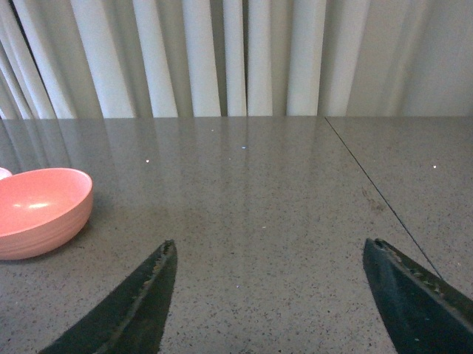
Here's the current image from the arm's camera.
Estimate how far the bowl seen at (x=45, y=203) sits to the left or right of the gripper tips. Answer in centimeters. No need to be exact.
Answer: Close to 26 centimeters to the left.
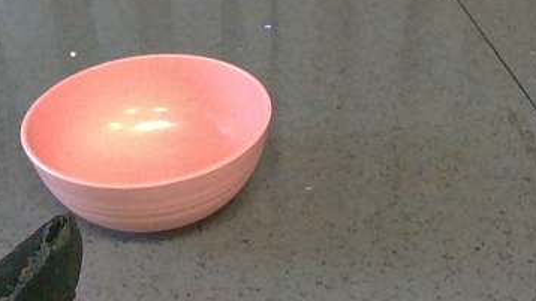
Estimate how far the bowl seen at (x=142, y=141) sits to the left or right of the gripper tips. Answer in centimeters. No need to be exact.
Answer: Close to 8 centimeters to the left.
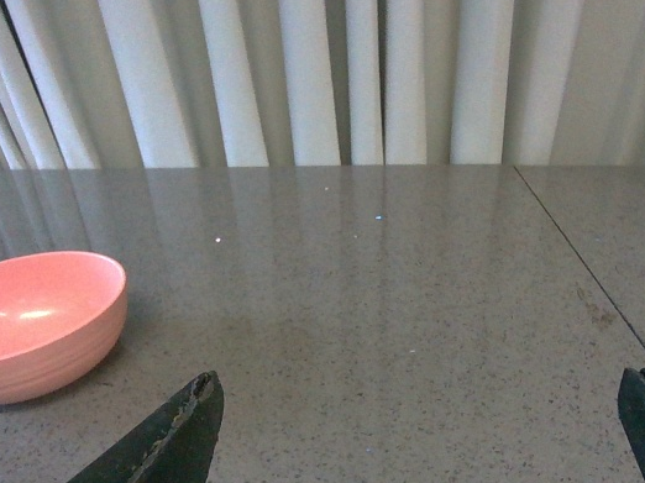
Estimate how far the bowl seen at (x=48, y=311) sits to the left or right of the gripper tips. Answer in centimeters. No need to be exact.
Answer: Close to 26 centimeters to the left.
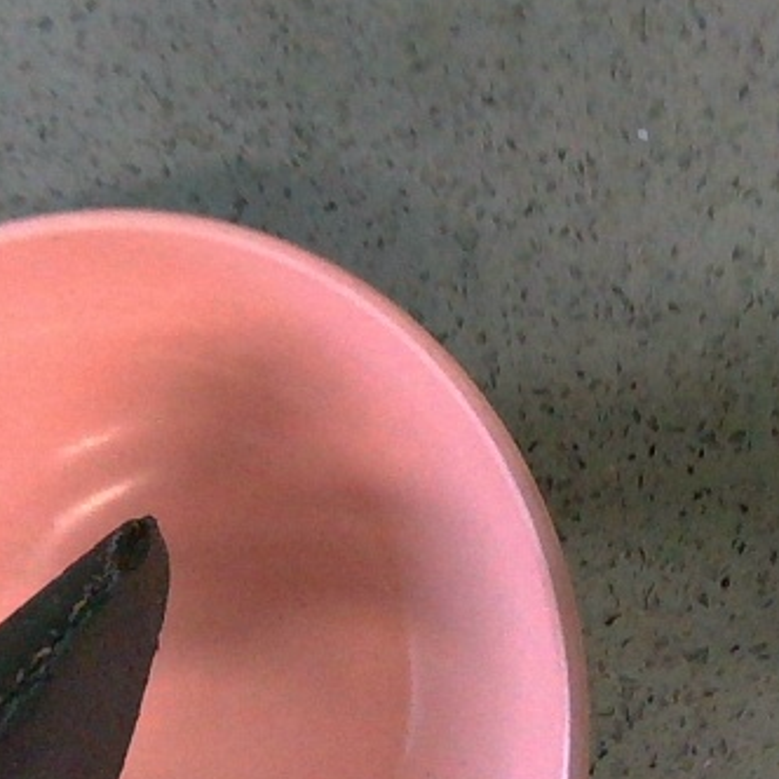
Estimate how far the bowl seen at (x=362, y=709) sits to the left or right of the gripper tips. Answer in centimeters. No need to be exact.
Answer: Close to 2 centimeters to the left.
